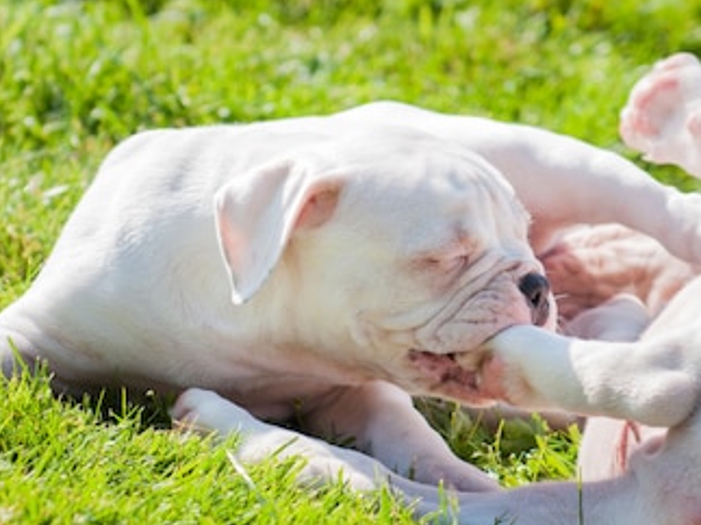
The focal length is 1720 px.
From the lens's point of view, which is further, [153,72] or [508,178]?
[153,72]

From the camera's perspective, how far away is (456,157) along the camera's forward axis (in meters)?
3.98

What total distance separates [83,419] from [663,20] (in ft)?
14.0

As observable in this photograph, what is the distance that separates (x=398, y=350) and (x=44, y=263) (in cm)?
118

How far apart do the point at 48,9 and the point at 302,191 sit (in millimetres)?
3043

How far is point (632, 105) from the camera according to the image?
200 inches

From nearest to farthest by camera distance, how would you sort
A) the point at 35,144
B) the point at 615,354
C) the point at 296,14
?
the point at 615,354 → the point at 35,144 → the point at 296,14

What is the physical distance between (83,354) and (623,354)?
133 cm

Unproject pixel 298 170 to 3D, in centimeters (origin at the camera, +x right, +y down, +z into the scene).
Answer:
(-11, -20, 380)

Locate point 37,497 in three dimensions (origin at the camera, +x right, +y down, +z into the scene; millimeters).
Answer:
(-579, 437, 3212)

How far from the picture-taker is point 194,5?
22.5 ft

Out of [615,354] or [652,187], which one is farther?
[652,187]

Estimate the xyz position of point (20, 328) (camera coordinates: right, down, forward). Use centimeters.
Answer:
(-77, 15, 404)

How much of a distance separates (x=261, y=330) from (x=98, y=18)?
9.34 ft

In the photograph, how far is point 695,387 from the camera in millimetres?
3447

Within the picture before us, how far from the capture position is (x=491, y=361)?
3678 millimetres

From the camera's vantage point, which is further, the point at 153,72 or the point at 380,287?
the point at 153,72

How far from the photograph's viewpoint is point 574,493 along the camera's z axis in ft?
11.9

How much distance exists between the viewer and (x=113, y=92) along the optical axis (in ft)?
19.2

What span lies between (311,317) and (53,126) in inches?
81.0

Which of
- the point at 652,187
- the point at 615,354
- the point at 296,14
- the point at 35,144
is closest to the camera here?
the point at 615,354

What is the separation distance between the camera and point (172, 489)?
11.1 feet

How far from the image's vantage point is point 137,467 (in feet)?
11.5
